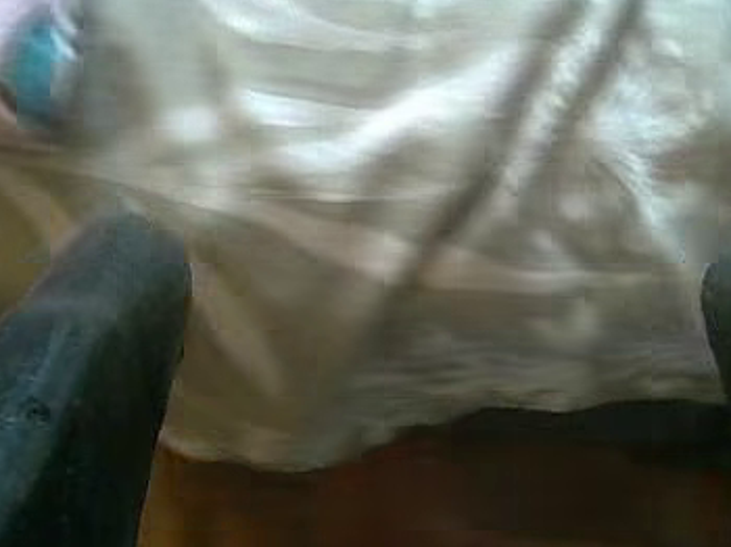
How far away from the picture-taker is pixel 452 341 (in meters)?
0.301

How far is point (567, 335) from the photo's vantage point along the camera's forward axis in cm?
29.4

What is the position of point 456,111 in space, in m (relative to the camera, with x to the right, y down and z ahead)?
(0.029, -0.052, 0.267)

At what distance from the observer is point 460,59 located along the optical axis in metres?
0.269

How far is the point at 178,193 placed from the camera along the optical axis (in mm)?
274

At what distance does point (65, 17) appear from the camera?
0.263 meters

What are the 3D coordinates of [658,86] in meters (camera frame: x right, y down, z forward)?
(0.093, -0.060, 0.264)

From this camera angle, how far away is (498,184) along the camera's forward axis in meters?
0.267

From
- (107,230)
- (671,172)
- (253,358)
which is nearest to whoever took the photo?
(107,230)

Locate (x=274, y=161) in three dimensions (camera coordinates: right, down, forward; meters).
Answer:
(-0.029, -0.036, 0.270)

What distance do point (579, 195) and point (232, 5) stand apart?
13.0 centimetres

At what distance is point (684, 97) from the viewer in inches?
10.36

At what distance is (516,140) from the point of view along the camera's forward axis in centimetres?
26.6

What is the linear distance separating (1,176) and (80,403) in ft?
0.766

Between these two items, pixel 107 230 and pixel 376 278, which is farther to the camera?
pixel 376 278

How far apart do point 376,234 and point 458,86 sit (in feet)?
0.178

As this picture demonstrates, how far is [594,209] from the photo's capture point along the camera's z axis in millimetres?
268

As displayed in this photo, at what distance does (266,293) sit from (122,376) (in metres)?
0.208

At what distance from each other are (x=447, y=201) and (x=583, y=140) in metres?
0.047

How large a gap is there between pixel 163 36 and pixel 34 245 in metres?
0.082

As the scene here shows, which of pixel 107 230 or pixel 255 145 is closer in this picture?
pixel 107 230

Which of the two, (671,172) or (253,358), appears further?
(253,358)

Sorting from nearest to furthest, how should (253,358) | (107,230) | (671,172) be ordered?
(107,230) → (671,172) → (253,358)
